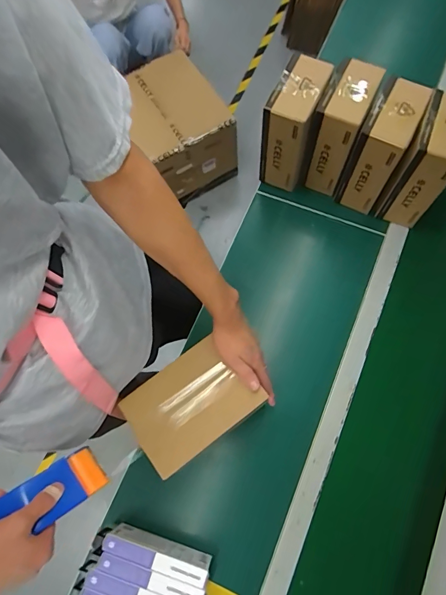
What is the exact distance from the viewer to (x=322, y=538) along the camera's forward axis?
62.0cm

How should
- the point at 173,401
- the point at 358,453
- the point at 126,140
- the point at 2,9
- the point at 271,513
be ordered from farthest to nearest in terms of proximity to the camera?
the point at 271,513
the point at 358,453
the point at 173,401
the point at 126,140
the point at 2,9

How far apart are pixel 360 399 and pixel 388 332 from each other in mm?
133

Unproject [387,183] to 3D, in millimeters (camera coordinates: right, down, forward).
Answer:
(323, -221, 731)

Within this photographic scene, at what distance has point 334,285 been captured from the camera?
86.2cm

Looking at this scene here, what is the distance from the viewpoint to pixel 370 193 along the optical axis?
76.4 centimetres

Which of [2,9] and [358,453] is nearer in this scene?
[2,9]

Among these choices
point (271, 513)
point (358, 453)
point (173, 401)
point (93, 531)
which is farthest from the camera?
point (93, 531)

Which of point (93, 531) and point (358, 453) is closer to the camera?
point (358, 453)

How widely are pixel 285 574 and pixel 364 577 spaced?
0.131m

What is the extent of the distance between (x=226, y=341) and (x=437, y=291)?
12.94 inches

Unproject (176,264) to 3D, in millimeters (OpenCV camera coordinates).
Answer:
(-61, -42, 489)

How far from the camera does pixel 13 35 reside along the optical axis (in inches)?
9.81

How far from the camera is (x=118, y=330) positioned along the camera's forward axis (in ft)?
1.619

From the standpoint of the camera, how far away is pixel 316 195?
840 millimetres

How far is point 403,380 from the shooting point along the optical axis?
591 mm

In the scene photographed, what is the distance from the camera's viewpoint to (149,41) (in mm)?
1791

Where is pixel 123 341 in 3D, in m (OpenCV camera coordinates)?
(-0.136, 0.062, 0.504)

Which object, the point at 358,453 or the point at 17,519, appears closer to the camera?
the point at 17,519

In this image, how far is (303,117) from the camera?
2.237 ft

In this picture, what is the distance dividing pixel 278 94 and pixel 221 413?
22.98 inches

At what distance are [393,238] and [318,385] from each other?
1.272 feet

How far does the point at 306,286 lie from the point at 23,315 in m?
0.671
